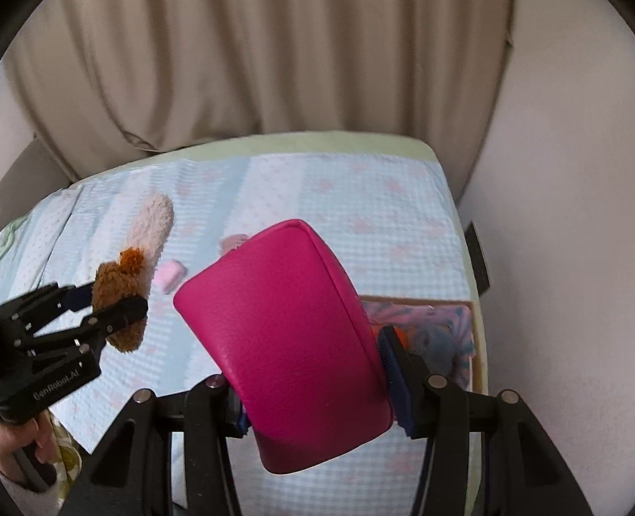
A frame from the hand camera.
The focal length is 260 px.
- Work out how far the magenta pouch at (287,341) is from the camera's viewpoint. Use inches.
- 3.2 in
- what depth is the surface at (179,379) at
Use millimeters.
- 380 mm
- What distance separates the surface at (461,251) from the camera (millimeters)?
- 466 mm
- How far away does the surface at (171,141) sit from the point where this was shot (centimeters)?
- 76.4 cm
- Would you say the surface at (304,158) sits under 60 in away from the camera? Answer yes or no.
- yes
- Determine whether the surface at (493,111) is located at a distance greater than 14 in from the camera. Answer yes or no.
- yes
